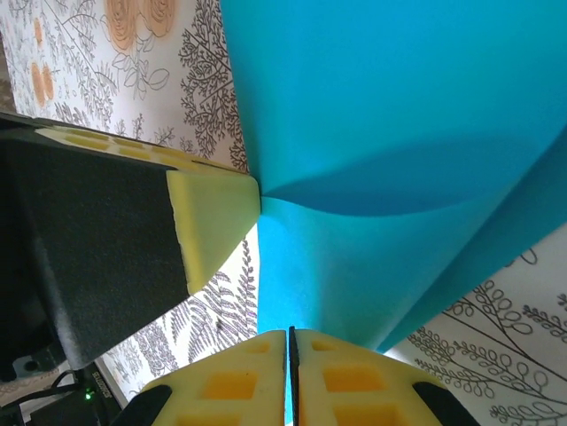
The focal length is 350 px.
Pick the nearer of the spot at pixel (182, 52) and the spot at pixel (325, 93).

The spot at pixel (325, 93).

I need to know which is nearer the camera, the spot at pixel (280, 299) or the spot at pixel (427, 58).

The spot at pixel (427, 58).

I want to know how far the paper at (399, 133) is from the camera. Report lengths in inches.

3.1 in.

